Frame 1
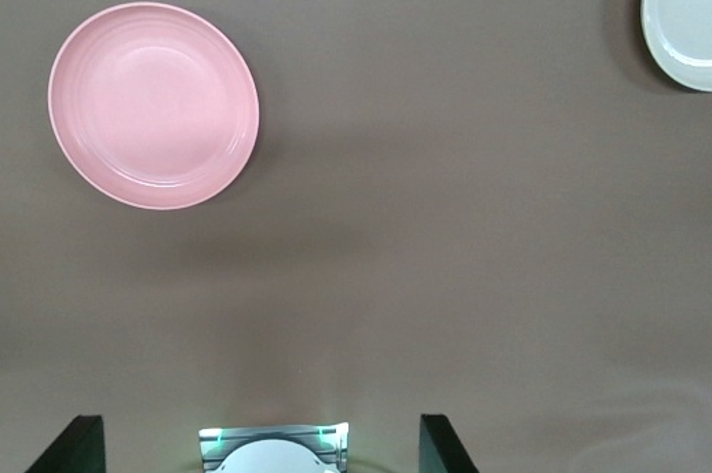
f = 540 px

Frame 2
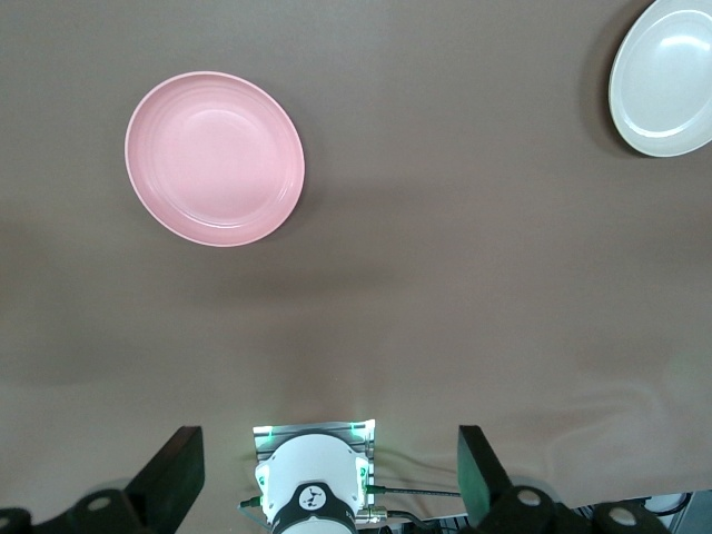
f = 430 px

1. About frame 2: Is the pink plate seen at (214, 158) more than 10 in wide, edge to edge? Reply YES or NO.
NO
